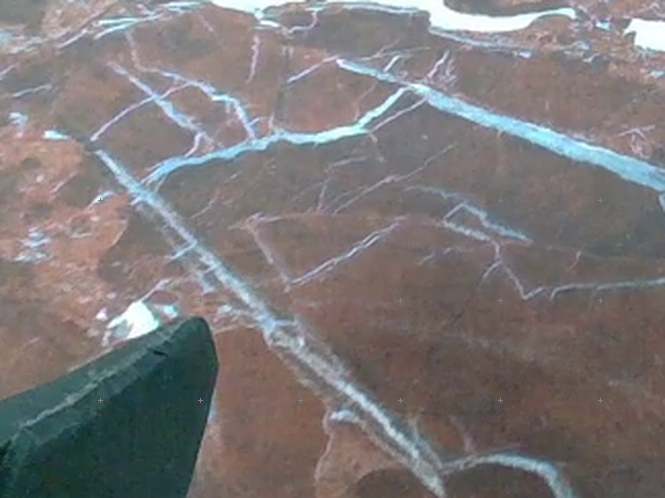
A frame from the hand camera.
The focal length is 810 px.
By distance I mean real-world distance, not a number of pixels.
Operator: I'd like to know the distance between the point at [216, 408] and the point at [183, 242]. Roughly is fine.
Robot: about 48 millimetres
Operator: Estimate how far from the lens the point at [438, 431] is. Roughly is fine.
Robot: about 200 millimetres
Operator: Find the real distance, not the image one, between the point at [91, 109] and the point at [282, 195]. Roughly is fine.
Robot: about 66 millimetres
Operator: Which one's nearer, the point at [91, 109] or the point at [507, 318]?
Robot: the point at [507, 318]
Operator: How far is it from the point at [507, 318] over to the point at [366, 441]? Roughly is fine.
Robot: about 49 millimetres
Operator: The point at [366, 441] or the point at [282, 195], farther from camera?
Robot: the point at [282, 195]
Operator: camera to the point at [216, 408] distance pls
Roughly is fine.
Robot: about 209 millimetres
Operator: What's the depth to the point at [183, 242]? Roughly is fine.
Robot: about 230 millimetres
